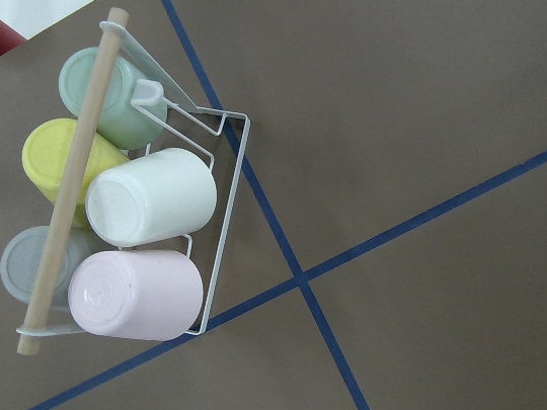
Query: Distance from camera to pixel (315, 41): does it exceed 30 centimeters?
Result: yes
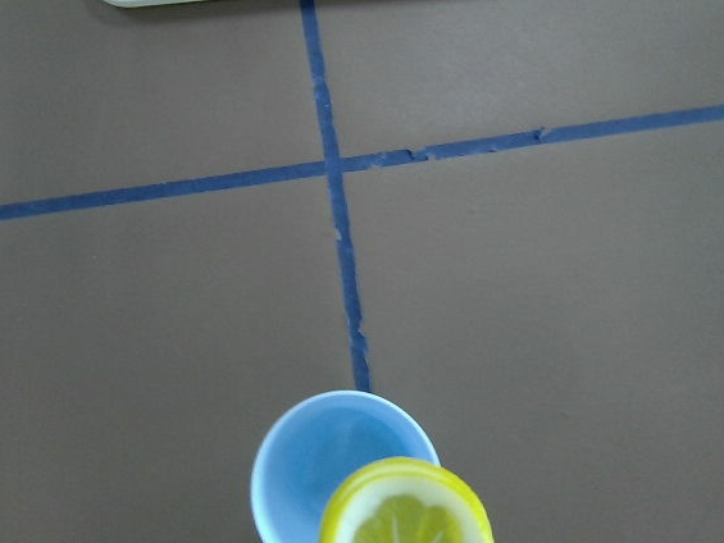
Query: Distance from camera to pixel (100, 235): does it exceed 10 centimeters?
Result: yes
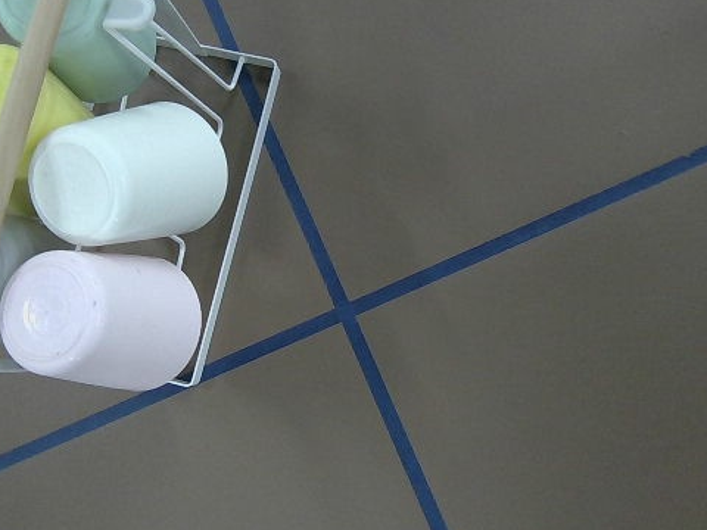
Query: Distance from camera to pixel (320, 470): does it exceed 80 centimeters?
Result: no
